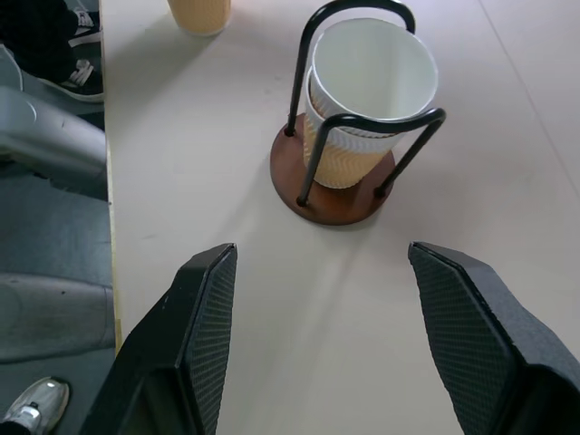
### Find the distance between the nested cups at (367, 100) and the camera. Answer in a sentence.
It's about 25.2 cm away.

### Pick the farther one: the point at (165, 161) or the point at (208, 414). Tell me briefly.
Probably the point at (165, 161).

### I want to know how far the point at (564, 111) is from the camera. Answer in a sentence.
The point at (564, 111) sits about 35.8 cm away.

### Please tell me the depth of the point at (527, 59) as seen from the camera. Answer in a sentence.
It's roughly 37.5 cm from the lens.

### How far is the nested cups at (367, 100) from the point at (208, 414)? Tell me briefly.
23.0 cm or so.

